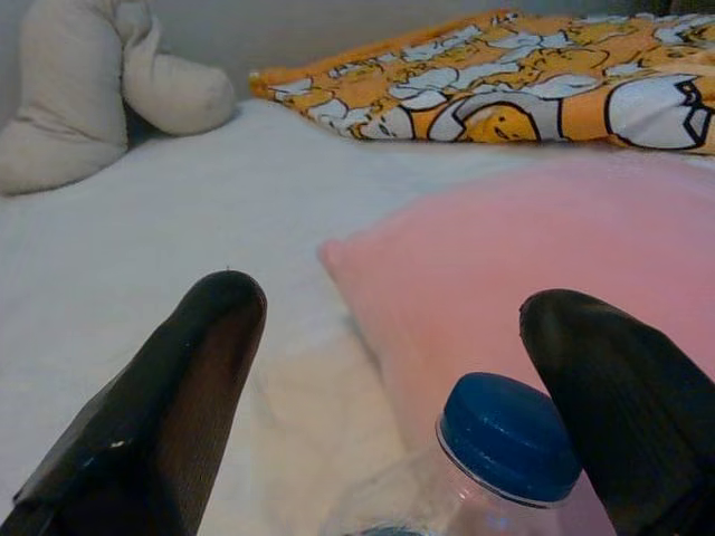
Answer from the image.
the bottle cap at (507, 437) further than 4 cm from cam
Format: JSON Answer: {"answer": true}
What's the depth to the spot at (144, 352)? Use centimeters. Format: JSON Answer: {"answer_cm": 7.0}
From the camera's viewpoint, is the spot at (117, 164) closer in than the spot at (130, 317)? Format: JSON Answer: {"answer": false}
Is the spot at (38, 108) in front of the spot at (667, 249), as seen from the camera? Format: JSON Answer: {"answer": false}
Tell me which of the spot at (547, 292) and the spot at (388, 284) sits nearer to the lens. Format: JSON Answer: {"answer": "spot at (547, 292)"}
